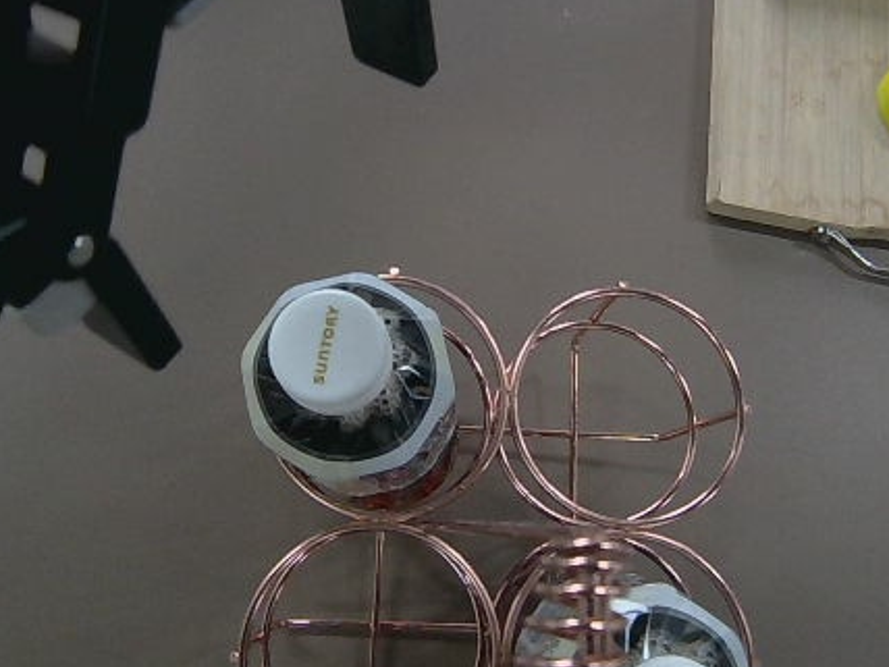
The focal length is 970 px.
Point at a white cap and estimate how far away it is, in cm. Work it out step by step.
Pixel: (331, 348)
Endpoints: (311, 294), (349, 410)
Span in pixels = √((349 − 311)² + (410 − 294)²) = 122 px
Actual span ≈ 3.5 cm
Depth = focal length × actual span / span in pixels = 970 × 3.5 / 122 = 27.8 cm
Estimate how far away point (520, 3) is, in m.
0.561
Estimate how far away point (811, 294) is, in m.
0.531
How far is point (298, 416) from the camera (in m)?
0.290
